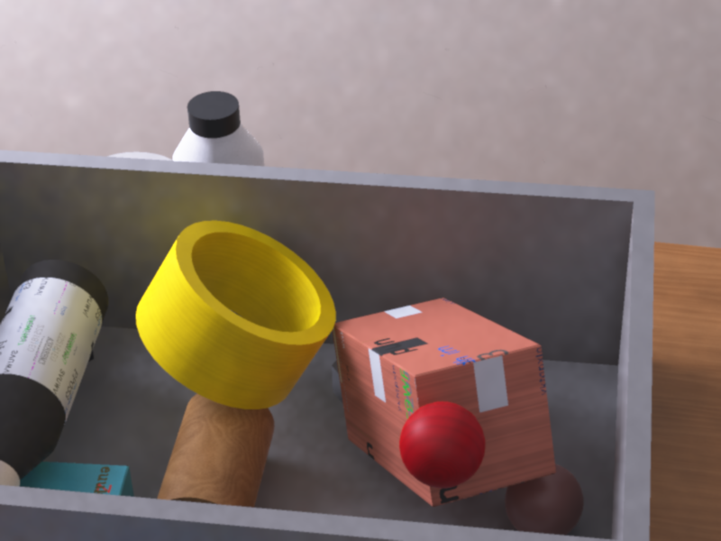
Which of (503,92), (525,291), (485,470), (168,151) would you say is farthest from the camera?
(168,151)

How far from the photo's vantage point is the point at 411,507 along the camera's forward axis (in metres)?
0.875

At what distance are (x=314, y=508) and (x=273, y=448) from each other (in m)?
0.050

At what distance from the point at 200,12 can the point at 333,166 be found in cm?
17.4

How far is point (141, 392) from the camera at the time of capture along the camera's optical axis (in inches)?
37.35

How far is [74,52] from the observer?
139.0 centimetres

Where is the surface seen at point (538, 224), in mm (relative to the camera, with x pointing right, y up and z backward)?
(96, 25, -900)

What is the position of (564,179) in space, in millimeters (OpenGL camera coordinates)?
(168, 74, -1372)

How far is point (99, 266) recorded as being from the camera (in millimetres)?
964

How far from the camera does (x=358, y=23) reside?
1317 mm

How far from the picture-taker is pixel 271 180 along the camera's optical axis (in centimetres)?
90.7

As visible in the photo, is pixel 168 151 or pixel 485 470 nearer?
pixel 485 470

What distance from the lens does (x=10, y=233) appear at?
3.144ft

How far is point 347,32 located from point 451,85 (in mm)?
94

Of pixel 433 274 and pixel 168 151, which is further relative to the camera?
pixel 168 151

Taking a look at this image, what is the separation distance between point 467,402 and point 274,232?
18.7 cm

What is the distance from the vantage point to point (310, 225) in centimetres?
92.3
